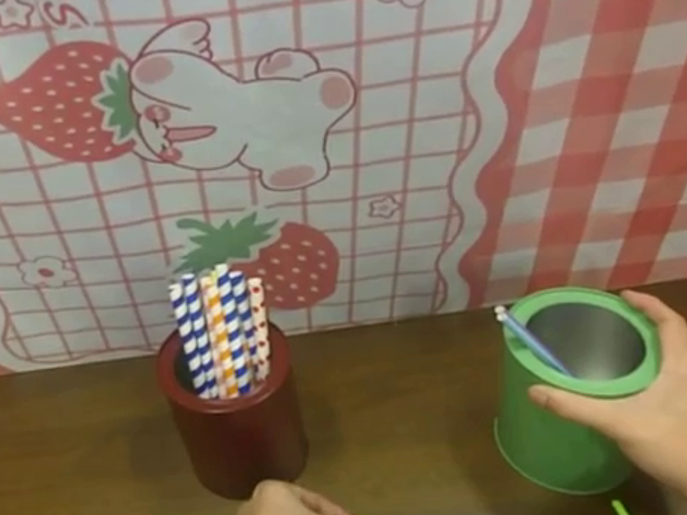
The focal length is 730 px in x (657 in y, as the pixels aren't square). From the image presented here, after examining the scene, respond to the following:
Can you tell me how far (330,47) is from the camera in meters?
0.477

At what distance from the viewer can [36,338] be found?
26.52 inches

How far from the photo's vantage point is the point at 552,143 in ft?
1.974

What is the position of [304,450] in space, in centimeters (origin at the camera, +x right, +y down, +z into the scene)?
(-3.5, 17.5, 63.1)

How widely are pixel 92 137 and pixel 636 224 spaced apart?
18.93 inches

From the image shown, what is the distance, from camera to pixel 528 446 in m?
0.597

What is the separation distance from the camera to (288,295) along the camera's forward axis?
68.1 centimetres

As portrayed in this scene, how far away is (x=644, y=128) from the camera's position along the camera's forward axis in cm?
61.4

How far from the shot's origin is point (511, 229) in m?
0.673

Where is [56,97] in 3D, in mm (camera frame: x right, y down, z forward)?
(-196, -121, 468)

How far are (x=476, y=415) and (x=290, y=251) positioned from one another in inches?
8.52

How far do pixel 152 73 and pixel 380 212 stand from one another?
236 millimetres

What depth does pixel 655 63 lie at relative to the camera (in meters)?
0.567

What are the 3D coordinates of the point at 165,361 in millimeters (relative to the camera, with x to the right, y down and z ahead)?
(-134, 87, 546)

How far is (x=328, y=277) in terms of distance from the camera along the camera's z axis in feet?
2.212
